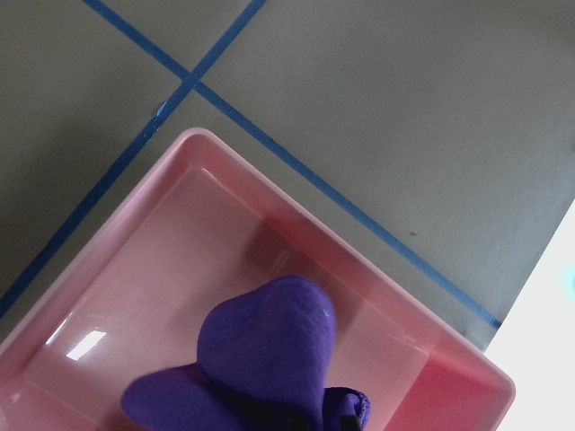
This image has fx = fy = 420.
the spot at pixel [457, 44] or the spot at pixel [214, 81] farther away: the spot at pixel [457, 44]
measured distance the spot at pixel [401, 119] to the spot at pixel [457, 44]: 110 mm
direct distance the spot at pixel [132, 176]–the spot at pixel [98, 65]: 99 mm
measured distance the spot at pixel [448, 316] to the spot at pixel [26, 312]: 395 mm
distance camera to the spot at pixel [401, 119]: 427 mm
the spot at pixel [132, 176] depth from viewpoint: 362 mm
